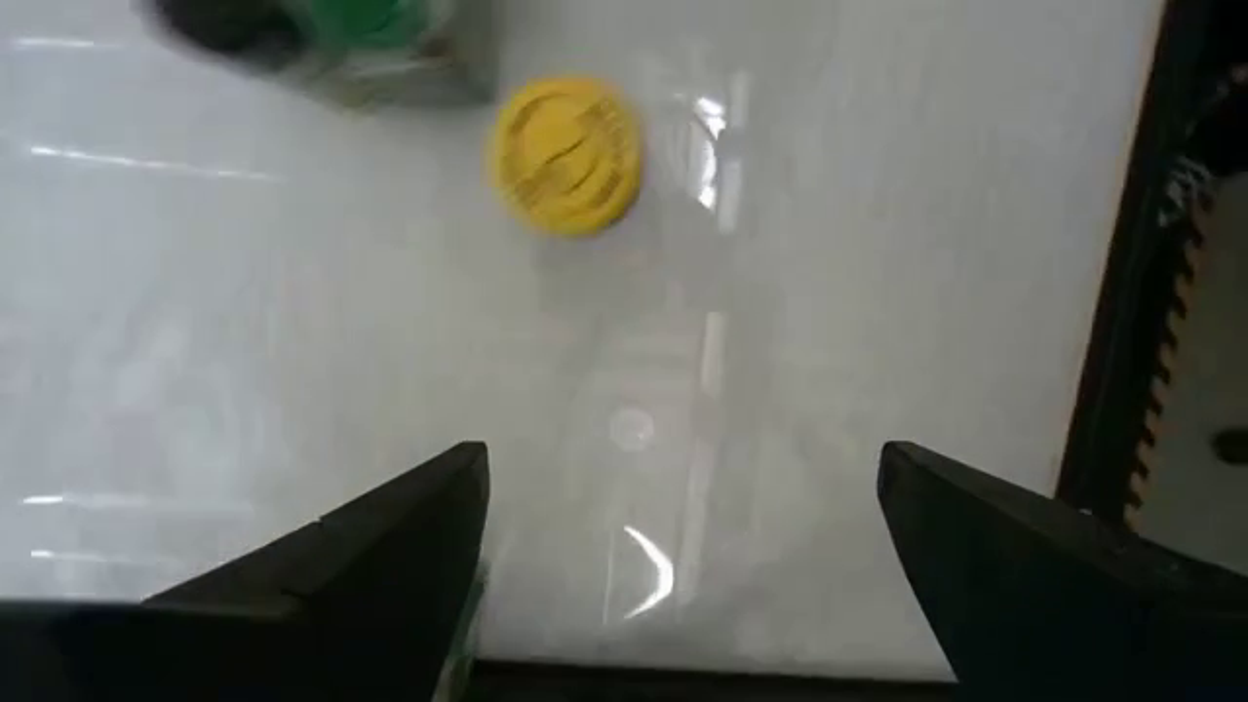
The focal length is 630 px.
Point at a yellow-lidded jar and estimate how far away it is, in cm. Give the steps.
Position in the image: (568, 153)
Endpoints: (566, 77), (566, 234)
Apparent size = 234 − 77 = 157 px
Physical size ≈ 4.5 cm
Distance = focal length × physical size ÷ apparent size = 630 × 4.5 ÷ 157 = 18.1 cm
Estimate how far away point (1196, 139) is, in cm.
29.0
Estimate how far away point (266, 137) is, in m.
0.289
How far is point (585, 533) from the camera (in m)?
0.333
